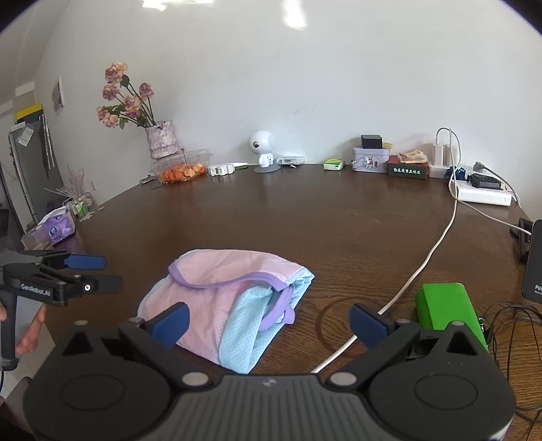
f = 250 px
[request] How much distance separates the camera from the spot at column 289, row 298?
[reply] 9.2 inches.
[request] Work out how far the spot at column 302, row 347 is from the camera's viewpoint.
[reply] 8.4 inches.
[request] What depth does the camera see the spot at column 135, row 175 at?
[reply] 52.2 inches.
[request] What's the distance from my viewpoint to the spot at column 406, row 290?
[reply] 9.6 inches.
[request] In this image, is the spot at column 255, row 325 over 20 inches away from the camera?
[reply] No.
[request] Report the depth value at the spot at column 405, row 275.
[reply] 10.4 inches.
